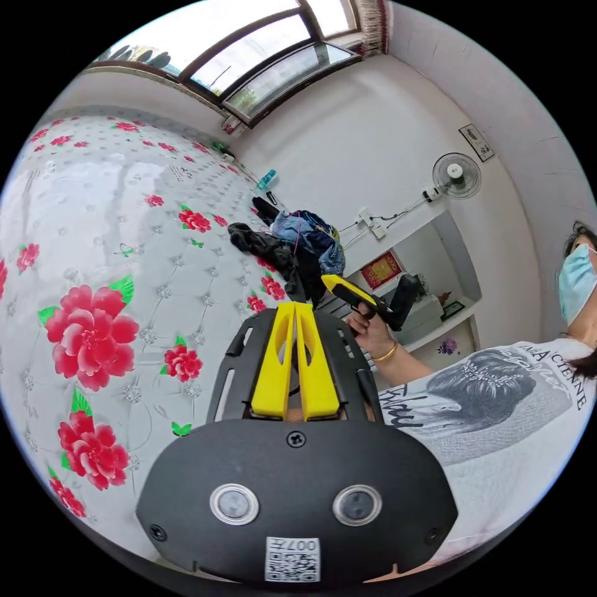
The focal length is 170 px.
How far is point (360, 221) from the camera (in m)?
1.481
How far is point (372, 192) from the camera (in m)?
1.369
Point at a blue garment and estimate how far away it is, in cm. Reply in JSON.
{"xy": [311, 231], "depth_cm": 105.4}
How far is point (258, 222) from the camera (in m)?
1.009
